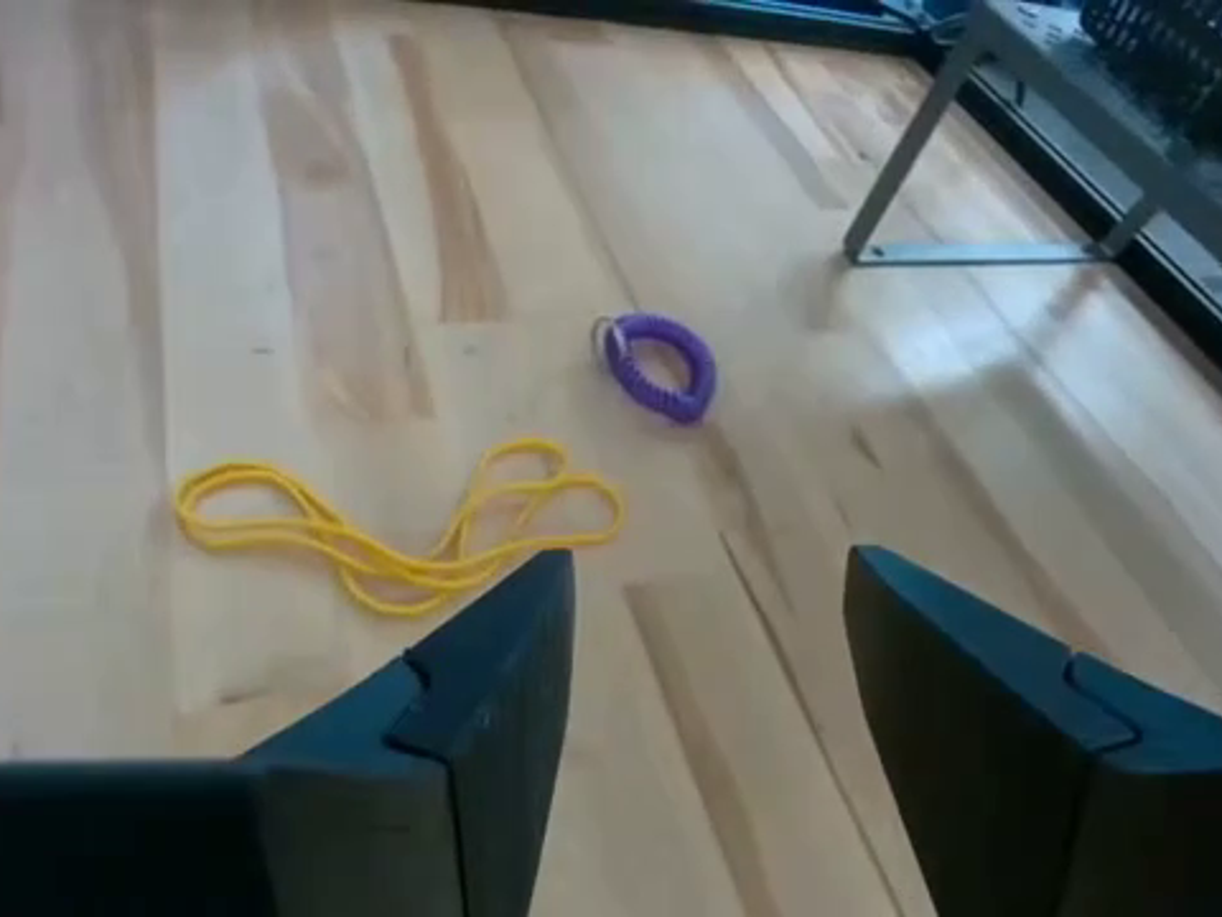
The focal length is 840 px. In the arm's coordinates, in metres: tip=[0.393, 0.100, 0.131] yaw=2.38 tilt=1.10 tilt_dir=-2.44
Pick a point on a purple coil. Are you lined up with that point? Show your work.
Purple coil: at (640, 327)
Where the gripper would land if it went straight down: (577, 889)
Gap right in the picture ≈ 0.011 m
Gap up in the picture ≈ 0.212 m
Picture right, in the arm's axes = (cos(yaw), sin(yaw)) = (cos(2.38), sin(2.38)) = (-0.724, 0.690)
Picture up, in the arm's axes = (-sin(yaw), cos(yaw)) = (-0.690, -0.724)
Move = gap right × picture right + gap up × picture up = 0.011 × (-0.724, 0.690) + 0.212 × (-0.690, -0.724) = (-0.154, -0.146) m
Target = tip + move = (0.393, 0.100) + (-0.154, -0.146) = (0.239, -0.046) m
Length of the move = √((-0.154)² + (-0.146)²) = 0.212 m
Lined up (within 0.02 m)? 0.212 ≥ 0.02, so no
